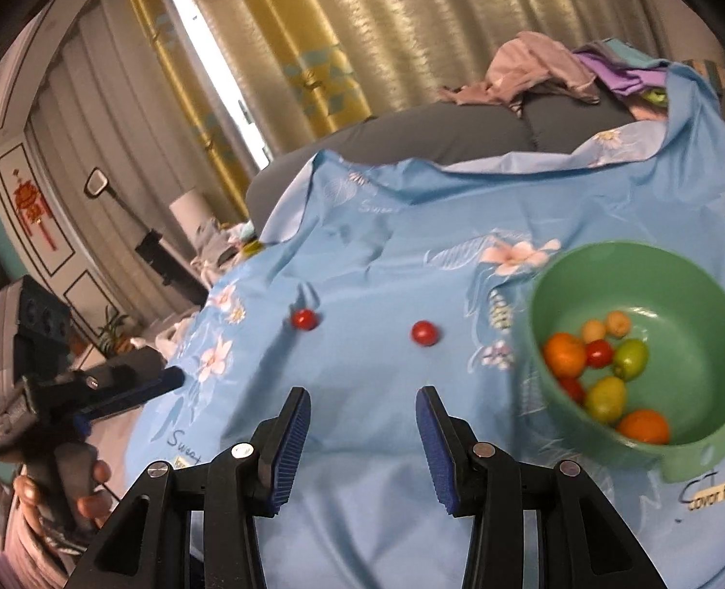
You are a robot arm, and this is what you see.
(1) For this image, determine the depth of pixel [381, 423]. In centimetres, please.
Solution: 25 centimetres.
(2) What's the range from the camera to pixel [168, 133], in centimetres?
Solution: 106 centimetres.
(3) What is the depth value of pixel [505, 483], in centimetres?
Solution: 6 centimetres.
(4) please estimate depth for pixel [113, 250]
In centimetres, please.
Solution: 156 centimetres.
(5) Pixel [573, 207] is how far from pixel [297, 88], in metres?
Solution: 1.03 metres.
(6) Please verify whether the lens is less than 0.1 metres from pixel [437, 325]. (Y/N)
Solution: N.
